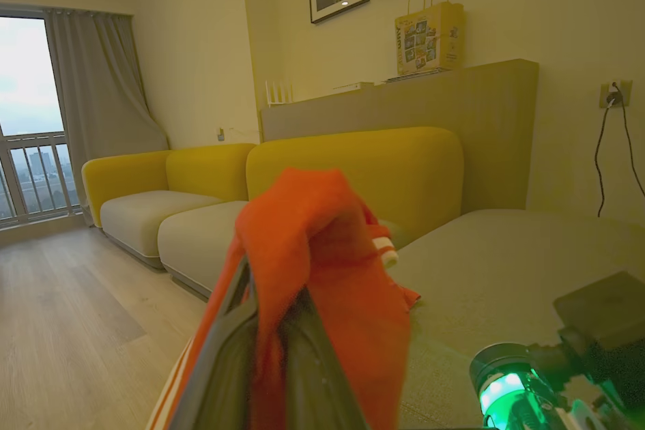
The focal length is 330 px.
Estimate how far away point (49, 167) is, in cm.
331.4
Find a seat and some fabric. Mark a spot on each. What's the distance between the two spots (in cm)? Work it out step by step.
Seat: pixel (134, 213), depth ~ 200.9 cm
Fabric: pixel (110, 125), depth ~ 330.9 cm
Difference across the image ~ 121.8 cm
Depth difference = 330.9 - 200.9 = 130.0 cm
Straight-line distance = sqrt(difference across the image**2 + depth difference**2) = sqrt(121.8**2 + 130.0**2) = 178.1 cm
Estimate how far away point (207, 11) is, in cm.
248.7
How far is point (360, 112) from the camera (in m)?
1.65
